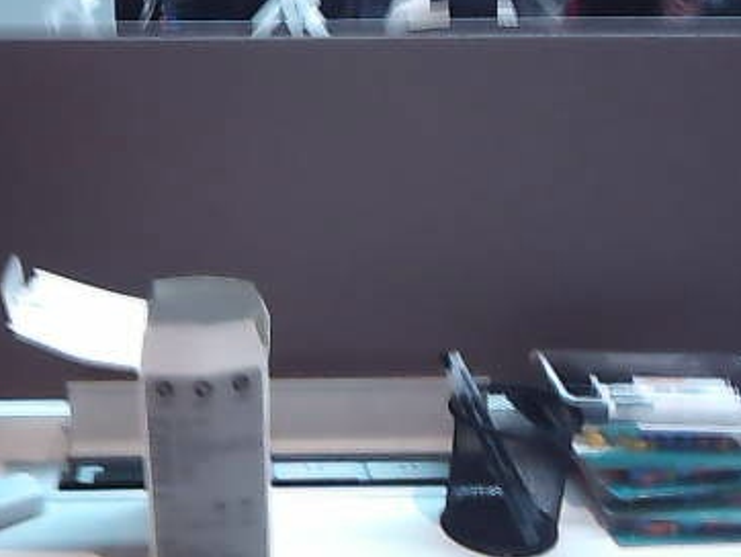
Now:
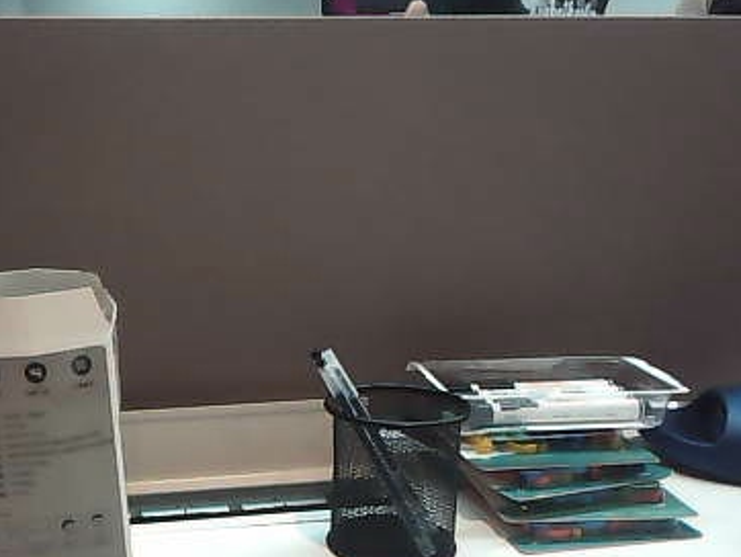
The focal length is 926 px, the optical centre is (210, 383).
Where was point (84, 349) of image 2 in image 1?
[244, 369]
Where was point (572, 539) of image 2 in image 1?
[669, 535]
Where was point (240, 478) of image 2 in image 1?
[370, 443]
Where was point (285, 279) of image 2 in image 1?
[420, 266]
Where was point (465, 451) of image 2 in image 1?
[578, 445]
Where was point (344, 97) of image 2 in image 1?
[492, 98]
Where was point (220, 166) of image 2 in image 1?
[366, 162]
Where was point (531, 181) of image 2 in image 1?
[672, 180]
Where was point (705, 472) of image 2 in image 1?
out of view
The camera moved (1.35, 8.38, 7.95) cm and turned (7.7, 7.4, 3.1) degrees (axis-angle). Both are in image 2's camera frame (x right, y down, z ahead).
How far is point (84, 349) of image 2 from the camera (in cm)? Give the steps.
Same point in image 1: (244, 369)
Lens distortion: small
With the camera's turn undone = (244, 369) rotated by (-7.7, -7.4, -3.1) degrees = (126, 496)
Shift in y = 496 − 349 = 147 px
Pixels from centre = 496 − 383 = 113 px
Depth = (focal length × move down − pixels from centre × move ahead) / shift = (926 × 8.38 − 113 × 7.95) / 147 = (7759.88 − 898.35) / 147 = 6861.53 / 147 = 46.7 cm
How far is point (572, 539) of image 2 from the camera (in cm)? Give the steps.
Same point in image 1: (669, 535)
Lens distortion: small
With the camera's turn undone = (669, 535) rotated by (-7.7, -7.4, -3.1) degrees = (549, 633)
Shift in y = 633 − 539 = 94 px
Pixels from centre = 633 − 383 = 250 px
Depth = (focal length × move down − pixels from centre × move ahead) / shift = (926 × 8.38 − 250 × 7.95) / 94 = (7759.88 − 1987.5) / 94 = 5772.38 / 94 = 61.4 cm
